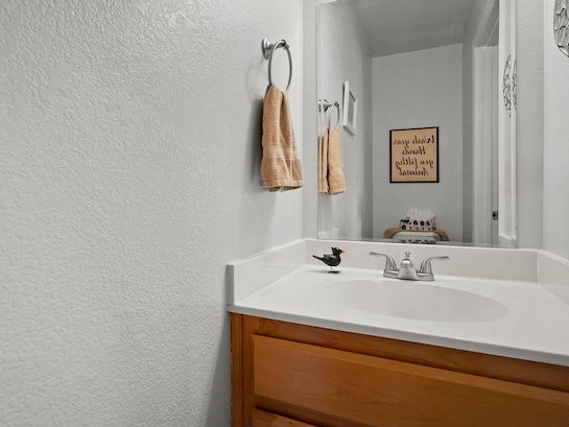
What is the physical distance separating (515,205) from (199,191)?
107 cm

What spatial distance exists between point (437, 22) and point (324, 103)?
531 millimetres

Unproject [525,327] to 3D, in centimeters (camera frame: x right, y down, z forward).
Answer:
(56, 26, 75)

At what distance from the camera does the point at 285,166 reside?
106 centimetres

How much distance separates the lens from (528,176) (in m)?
1.13

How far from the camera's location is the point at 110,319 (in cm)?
62

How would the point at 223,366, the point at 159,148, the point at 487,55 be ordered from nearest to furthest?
the point at 159,148 → the point at 223,366 → the point at 487,55

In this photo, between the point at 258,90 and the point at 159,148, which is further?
the point at 258,90

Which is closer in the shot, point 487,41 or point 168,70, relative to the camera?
point 168,70

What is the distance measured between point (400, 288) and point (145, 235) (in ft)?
2.78

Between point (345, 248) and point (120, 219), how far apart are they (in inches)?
37.5

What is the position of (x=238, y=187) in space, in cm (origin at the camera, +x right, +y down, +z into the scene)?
(-13, -8, 100)

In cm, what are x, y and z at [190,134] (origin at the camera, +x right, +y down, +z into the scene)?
(-22, -19, 81)

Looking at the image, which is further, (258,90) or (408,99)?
(408,99)

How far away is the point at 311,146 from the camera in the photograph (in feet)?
4.87

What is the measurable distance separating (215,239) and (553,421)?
0.83 m

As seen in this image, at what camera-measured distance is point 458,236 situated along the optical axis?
1273mm

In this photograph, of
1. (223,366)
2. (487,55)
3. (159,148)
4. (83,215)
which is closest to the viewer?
(83,215)

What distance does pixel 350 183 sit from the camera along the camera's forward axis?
4.70 ft

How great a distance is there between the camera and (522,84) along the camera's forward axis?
1133 millimetres

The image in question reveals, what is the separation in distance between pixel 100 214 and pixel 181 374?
1.38ft

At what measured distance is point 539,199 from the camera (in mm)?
1113

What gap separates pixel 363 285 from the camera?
1188mm
